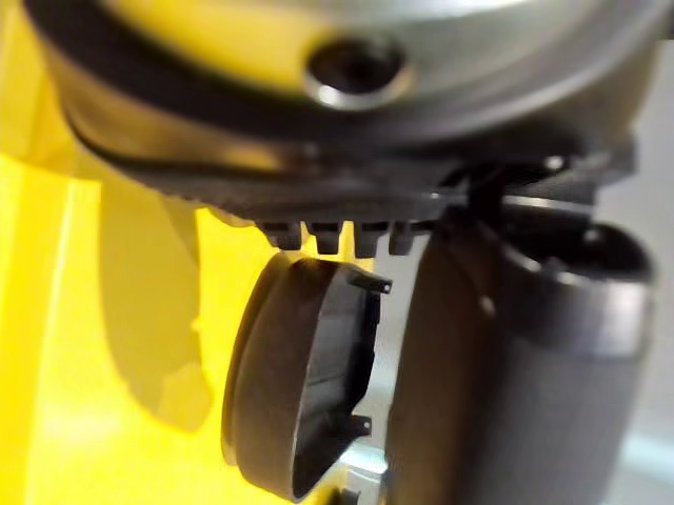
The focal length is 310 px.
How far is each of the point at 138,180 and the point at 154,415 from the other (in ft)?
0.317

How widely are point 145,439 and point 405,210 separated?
125 mm

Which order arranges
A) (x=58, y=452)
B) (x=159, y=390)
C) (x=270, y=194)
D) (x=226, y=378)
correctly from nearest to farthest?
(x=270, y=194), (x=58, y=452), (x=159, y=390), (x=226, y=378)

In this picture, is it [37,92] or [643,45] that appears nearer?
[643,45]

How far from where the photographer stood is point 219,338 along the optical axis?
5.87 inches

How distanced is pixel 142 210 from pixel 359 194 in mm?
80

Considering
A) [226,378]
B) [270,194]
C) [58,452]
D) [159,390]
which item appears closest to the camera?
[270,194]

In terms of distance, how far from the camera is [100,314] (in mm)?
92

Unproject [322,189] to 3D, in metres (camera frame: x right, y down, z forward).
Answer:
(-0.005, -0.015, 0.059)

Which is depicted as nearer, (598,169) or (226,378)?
(598,169)

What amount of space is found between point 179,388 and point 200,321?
0.028 meters

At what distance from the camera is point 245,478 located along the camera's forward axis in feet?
0.574

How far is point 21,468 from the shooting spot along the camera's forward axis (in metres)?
0.077

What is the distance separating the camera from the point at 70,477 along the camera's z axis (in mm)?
90

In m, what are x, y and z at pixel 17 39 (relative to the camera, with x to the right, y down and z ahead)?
(-0.073, -0.051, 0.065)

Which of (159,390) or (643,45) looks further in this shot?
(159,390)

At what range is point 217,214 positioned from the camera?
0.135m

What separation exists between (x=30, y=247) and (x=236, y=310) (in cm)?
9.0

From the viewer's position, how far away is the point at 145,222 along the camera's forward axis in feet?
0.342

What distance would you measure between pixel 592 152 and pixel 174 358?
0.466 feet

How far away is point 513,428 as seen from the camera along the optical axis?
1.88 inches

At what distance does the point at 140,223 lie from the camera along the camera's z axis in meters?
0.102

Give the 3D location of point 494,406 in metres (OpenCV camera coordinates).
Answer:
(0.022, 0.021, 0.048)
